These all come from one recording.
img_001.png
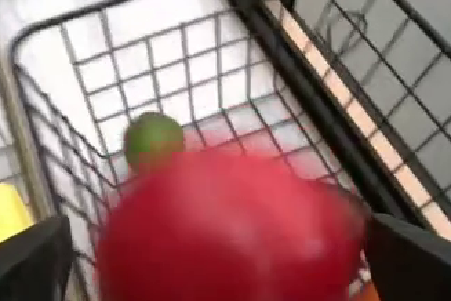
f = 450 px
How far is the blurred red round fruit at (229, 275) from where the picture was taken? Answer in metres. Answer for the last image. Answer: ~0.084 m
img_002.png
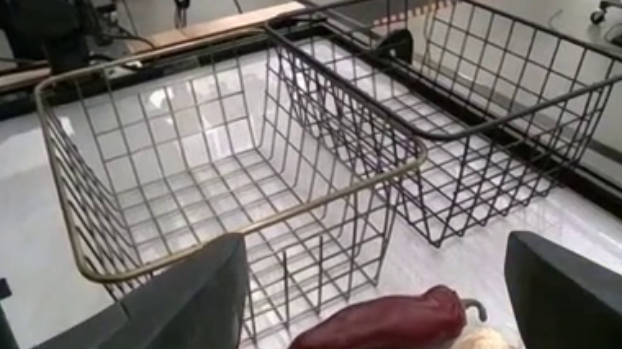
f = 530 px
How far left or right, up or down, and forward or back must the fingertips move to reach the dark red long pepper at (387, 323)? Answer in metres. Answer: 0.033 m right, then 0.164 m down, then 0.196 m forward
